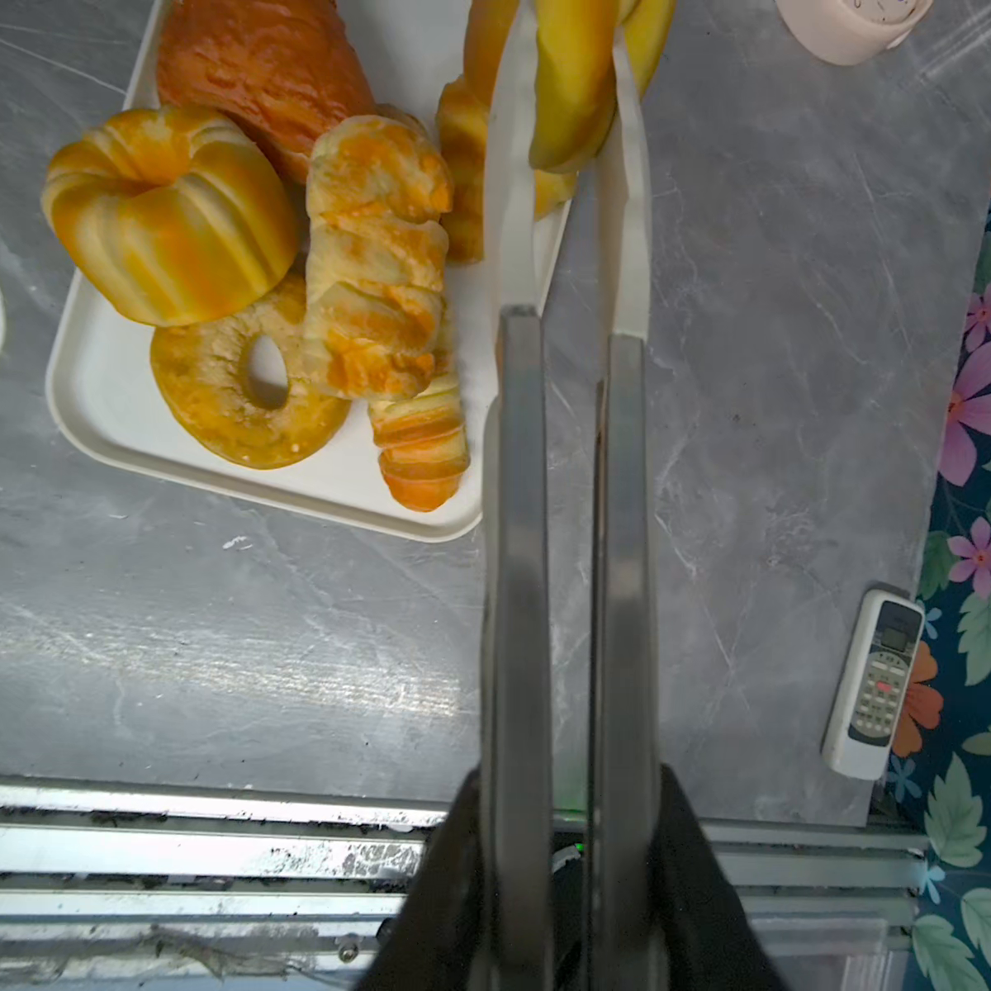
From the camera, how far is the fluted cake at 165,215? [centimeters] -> ~21.3 cm.
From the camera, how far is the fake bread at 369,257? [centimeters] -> ~23.3 cm.
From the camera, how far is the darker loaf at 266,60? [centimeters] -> ~24.4 cm.
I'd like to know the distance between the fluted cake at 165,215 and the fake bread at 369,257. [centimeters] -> ~7.5 cm.
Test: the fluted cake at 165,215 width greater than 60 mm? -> Yep.
